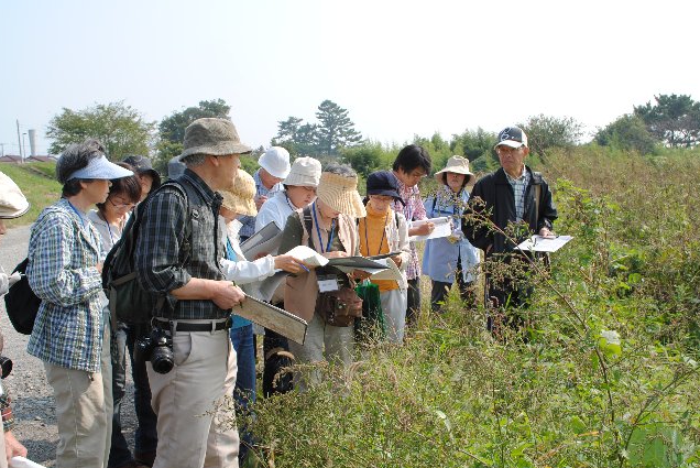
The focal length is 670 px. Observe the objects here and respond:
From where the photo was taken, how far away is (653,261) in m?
6.26

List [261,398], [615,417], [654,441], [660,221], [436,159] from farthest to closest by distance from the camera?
[436,159] > [660,221] > [261,398] > [615,417] > [654,441]

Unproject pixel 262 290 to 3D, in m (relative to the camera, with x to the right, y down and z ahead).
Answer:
(-0.50, 0.32, 3.84)

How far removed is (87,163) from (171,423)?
1374mm

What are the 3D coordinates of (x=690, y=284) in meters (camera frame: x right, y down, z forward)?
(2.97, 0.44, 5.84)

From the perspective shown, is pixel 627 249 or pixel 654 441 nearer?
pixel 654 441

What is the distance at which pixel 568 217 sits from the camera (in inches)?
216

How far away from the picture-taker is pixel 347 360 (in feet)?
13.5

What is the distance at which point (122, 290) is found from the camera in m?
2.88

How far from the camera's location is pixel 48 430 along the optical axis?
15.4 feet

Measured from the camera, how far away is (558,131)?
71.1ft

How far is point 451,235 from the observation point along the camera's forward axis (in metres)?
5.96

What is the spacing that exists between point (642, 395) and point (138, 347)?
1951mm

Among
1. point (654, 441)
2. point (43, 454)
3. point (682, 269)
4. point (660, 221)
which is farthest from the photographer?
point (660, 221)

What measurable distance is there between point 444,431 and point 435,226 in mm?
3496

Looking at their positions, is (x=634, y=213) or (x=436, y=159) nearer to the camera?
(x=634, y=213)

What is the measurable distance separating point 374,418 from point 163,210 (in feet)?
3.88

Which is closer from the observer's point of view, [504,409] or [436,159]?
[504,409]

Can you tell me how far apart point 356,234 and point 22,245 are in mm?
13151

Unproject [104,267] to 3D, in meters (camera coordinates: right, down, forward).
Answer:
(-1.12, 0.15, 3.05)

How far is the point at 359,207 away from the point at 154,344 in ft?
5.83

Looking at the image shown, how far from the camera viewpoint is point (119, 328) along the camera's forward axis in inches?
161

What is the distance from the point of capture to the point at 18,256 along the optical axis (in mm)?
13376
